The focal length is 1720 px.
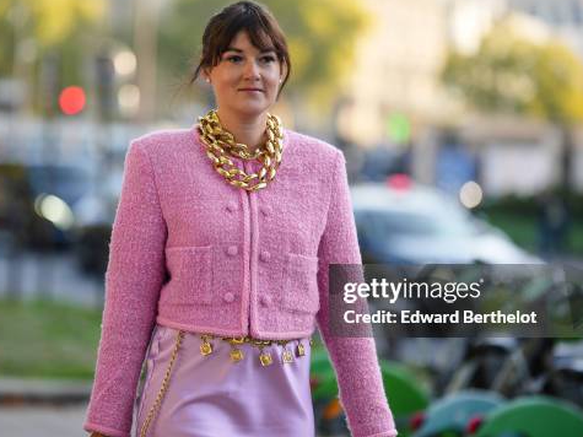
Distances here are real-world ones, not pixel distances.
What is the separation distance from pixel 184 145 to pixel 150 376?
21.0 inches

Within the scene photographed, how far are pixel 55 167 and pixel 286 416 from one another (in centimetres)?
2953

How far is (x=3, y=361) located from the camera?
42.2 feet

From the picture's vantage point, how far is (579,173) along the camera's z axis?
78804mm

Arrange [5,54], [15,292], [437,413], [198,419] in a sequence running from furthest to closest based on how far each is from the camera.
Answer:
[5,54], [15,292], [437,413], [198,419]

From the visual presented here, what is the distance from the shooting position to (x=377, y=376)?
3.98m

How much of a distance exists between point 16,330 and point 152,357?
11.7 m

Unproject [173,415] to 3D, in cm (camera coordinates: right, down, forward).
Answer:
(-26, 43, 373)

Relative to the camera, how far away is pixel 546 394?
22.4 feet

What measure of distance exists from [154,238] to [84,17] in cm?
7023

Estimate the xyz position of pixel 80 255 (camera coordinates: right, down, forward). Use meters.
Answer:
(-3.22, 0.57, 26.12)

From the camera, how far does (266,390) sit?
12.4 feet

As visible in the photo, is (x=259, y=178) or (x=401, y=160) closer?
(x=259, y=178)

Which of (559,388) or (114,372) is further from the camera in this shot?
(559,388)

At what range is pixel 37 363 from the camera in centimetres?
1299

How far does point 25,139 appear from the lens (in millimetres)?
52208

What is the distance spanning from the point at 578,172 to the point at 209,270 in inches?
3010

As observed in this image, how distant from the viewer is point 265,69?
12.8ft

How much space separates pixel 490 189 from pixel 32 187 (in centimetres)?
3633

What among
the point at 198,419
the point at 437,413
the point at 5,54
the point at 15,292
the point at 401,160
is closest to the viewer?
the point at 198,419

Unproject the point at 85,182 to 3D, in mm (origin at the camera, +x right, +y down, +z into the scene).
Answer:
(-3904, -686, 32467)

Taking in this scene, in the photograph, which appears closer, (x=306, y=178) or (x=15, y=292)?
(x=306, y=178)

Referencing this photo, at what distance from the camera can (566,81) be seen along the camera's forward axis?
68009mm
